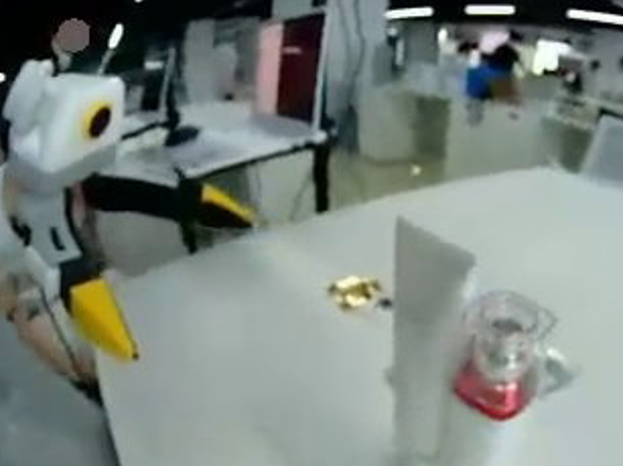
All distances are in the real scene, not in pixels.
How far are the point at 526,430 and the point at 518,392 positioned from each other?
6.44 inches

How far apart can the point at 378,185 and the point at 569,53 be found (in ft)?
8.42

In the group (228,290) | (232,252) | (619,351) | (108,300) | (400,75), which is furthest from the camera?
(400,75)

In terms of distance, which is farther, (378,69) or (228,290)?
(378,69)

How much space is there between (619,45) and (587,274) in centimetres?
420.6

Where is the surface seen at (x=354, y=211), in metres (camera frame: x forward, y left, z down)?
(0.792, -0.077, -0.039)

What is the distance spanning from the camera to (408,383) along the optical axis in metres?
0.24

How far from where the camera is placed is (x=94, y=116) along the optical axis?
0.24 m

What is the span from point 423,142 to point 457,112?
819 millimetres

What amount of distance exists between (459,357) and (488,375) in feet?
0.08

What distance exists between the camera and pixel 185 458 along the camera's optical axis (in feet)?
1.03

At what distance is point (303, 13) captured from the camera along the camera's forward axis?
77.4 centimetres

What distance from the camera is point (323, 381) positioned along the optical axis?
1.261 feet

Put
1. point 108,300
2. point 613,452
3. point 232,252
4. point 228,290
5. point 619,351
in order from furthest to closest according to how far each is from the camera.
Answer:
point 232,252, point 228,290, point 619,351, point 613,452, point 108,300

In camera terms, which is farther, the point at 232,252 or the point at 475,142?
the point at 475,142

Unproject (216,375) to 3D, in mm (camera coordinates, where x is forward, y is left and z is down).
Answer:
(409, 101, 136)

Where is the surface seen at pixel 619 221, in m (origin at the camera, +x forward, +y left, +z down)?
(0.715, -0.614, -0.051)

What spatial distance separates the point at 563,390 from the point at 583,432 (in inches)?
2.18

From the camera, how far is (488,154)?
2776 millimetres

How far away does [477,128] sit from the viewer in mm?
2807

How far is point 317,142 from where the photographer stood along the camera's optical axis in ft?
2.60

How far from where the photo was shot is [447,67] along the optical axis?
126.94 inches

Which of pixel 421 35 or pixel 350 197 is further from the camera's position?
pixel 421 35
